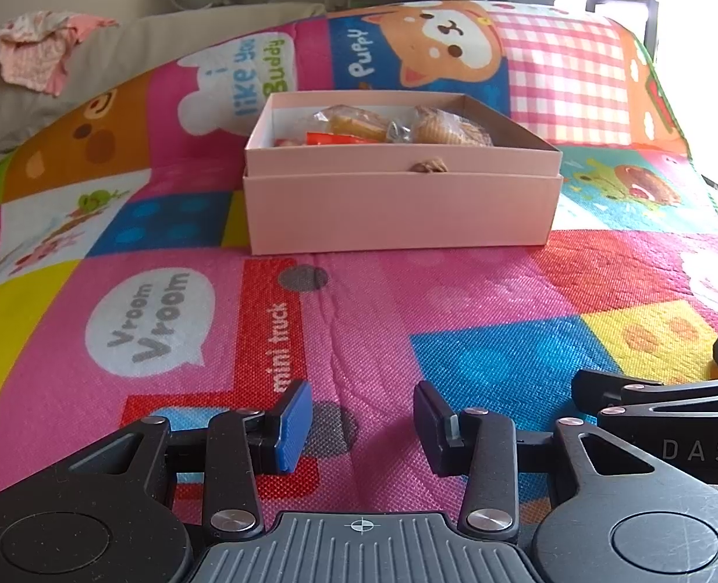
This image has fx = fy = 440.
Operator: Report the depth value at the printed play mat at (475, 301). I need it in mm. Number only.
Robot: 228
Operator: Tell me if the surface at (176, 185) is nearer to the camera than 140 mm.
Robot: No.
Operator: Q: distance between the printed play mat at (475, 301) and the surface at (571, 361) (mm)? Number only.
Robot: 62
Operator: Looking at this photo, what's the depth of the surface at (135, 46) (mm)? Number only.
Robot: 845
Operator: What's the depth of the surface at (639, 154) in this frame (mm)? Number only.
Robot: 458
